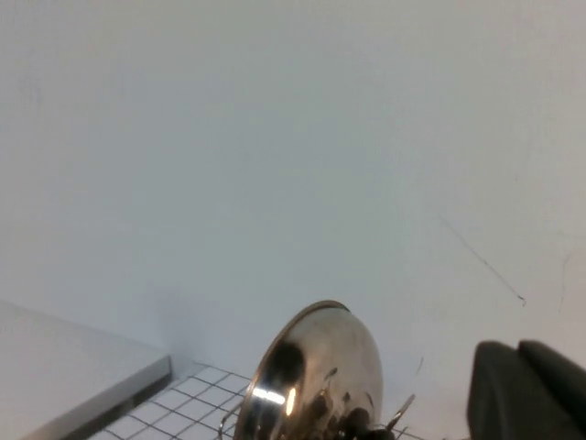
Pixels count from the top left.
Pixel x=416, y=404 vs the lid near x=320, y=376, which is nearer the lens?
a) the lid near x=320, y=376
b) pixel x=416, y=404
a
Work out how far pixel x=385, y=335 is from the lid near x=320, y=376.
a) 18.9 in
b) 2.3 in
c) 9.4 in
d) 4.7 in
c
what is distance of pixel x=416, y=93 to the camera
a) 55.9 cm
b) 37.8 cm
a
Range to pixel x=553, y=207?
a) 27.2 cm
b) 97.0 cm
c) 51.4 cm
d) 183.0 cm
c
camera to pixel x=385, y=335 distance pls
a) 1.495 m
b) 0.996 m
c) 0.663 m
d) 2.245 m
c
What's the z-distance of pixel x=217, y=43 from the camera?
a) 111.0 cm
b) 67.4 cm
b
